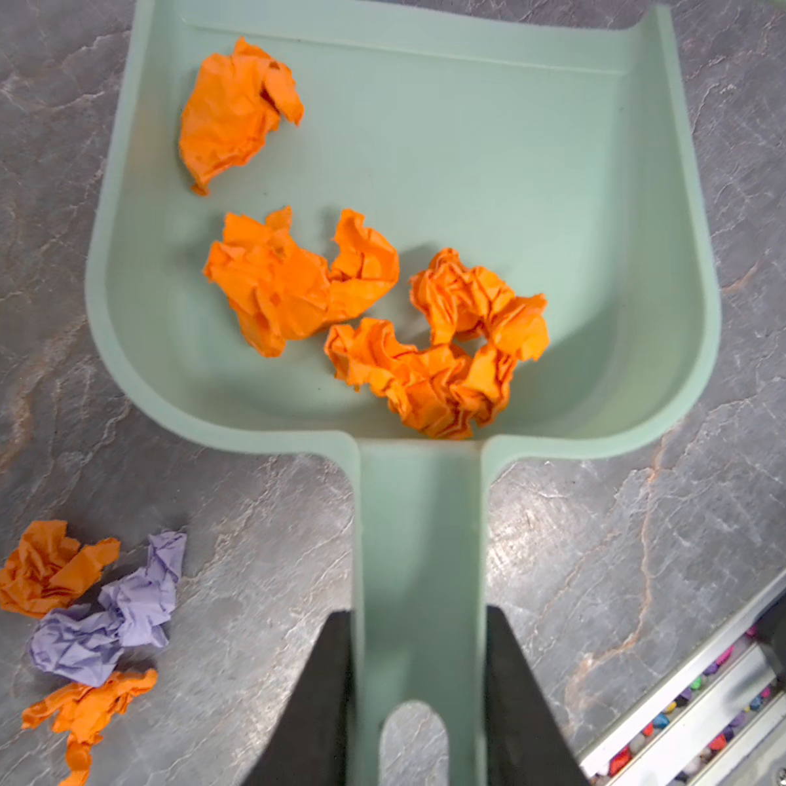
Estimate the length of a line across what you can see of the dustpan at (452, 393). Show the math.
Real span ≈ 11.9 cm
Edges: (125, 393), (701, 393)
Span in the image = 701 - 125 = 576 px
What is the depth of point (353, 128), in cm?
12.9
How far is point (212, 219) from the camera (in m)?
0.122
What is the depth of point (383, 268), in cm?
11.7
